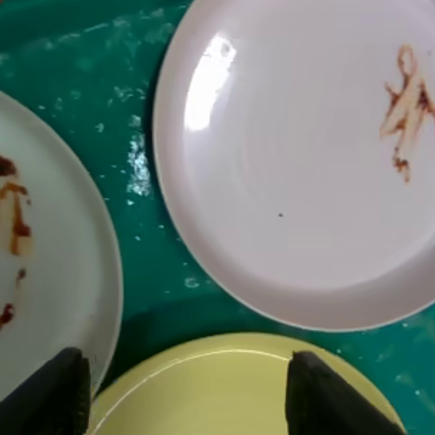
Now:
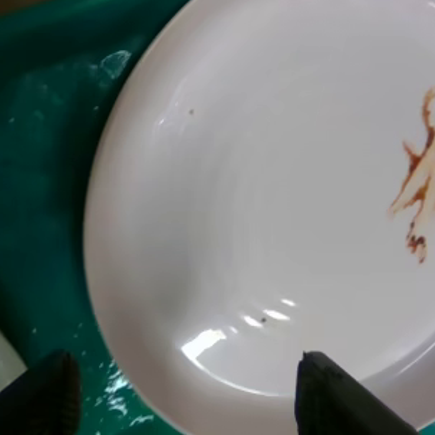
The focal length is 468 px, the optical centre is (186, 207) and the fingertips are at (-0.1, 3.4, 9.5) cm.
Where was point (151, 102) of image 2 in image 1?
[199, 41]
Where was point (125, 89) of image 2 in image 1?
[180, 30]
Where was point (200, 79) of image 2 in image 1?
[231, 27]
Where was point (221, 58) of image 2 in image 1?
[245, 14]
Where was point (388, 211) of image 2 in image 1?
[375, 135]
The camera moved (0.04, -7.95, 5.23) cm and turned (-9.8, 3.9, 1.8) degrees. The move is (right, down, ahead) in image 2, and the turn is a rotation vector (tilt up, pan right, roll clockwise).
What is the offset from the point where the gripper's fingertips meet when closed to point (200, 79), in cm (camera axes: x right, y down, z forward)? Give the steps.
Match in image 1: (231, 27)
Lens distortion: small
With the camera's turn undone = (231, 27) rotated by (9.8, -3.9, -1.8) degrees = (194, -72)
Parallax in y = -72 - 79 = -151 px
Pixels from centre = -72 - 207 = -279 px
Depth = (focal length · move down - pixels from centre · move ahead) / parallax = (468 · (-7.95) - (-279) · 5.23) / (-151) = (-3720.6 - (-1459.17)) / (-151) = -2261.43 / (-151) = 15.0 cm
Right of the camera = (x - centre x) · depth / focal length = (200 - 186) · 15.0 / 468 = 0.4 cm
Down from the camera = (y - centre y) · depth / focal length = (79 - 207) · 15.0 / 468 = -4.1 cm
From the fingertips = (right, down, depth) - fingertips = (0.4, -4.1, 15.0) - (-0.1, 3.4, 9.5) = (0.5, -7.5, 5.5) cm
Between the fingers? no
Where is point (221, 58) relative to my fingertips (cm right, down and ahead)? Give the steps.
Match in image 1: (245, 14)
Lens distortion: small
With the camera's turn undone = (245, 14) rotated by (9.8, -3.9, -1.8) degrees = (209, -88)
Parallax in y = -88 - 58 = -146 px
Pixels from centre = -88 - 207 = -295 px
Depth = (focal length · move down - pixels from centre · move ahead) / parallax = (468 · (-7.95) - (-295) · 5.23) / (-146) = (-3720.6 - (-1542.85)) / (-146) = -2177.75 / (-146) = 14.9 cm
Right of the camera = (x - centre x) · depth / focal length = (221 - 186) · 14.9 / 468 = 1.1 cm
Down from the camera = (y - centre y) · depth / focal length = (58 - 207) · 14.9 / 468 = -4.7 cm
From the fingertips = (right, down, depth) - fingertips = (1.1, -4.7, 14.9) - (-0.1, 3.4, 9.5) = (1.2, -8.1, 5.4) cm
Between the fingers? no
